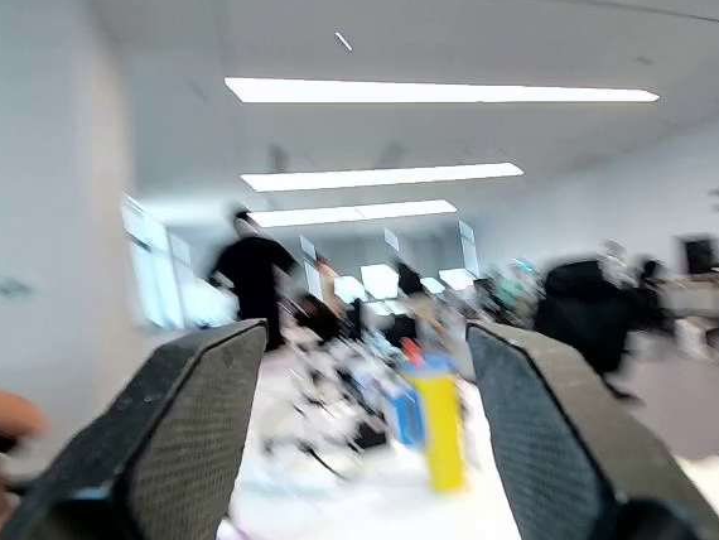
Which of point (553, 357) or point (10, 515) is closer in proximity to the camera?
point (10, 515)

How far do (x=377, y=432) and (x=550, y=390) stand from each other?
0.740 meters

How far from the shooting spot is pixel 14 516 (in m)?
0.043

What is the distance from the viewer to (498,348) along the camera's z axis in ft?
0.253

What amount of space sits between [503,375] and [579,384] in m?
0.016

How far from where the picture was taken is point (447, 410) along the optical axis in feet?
1.856

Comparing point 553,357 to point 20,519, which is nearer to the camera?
point 20,519

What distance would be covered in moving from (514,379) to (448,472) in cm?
57.0

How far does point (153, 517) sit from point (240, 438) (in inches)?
1.15

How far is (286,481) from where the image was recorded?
63.8 centimetres

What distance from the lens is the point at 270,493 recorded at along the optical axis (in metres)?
0.600

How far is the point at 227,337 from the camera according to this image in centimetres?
7.8

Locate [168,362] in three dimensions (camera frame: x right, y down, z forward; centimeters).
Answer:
(-3.4, 1.6, 6.6)

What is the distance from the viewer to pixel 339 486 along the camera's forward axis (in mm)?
598

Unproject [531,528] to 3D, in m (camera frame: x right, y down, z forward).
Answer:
(0.031, 0.046, 0.065)

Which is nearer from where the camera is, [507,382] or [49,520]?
[49,520]

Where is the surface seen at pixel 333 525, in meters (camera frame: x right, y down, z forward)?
(-0.036, 0.351, 0.497)

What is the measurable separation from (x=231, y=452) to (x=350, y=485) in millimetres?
612

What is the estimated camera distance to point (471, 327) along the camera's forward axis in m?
0.094

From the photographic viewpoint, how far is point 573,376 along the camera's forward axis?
0.063 m
